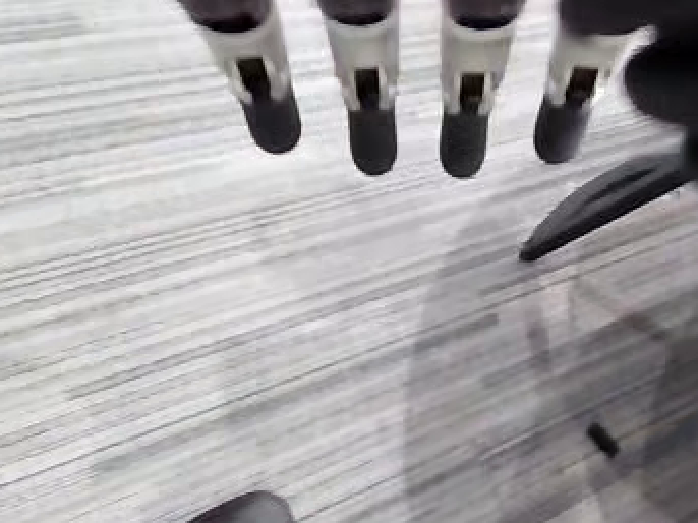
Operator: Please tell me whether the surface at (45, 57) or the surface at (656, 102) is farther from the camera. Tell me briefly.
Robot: The farther one is the surface at (45, 57).
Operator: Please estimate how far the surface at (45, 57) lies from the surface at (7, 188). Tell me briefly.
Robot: Just about 13.6 cm.
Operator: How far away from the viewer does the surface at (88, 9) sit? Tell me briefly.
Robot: Its depth is about 66.7 cm.
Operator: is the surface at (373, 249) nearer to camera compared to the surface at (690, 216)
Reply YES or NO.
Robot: YES
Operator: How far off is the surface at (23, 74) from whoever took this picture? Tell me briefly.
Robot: The camera is 63.0 cm from the surface at (23, 74).
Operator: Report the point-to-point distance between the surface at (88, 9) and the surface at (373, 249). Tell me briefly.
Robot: Just about 36.3 cm.
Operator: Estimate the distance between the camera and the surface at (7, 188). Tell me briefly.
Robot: 59.2 cm.
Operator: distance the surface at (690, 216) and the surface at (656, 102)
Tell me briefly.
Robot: Somewhere around 79.5 cm.
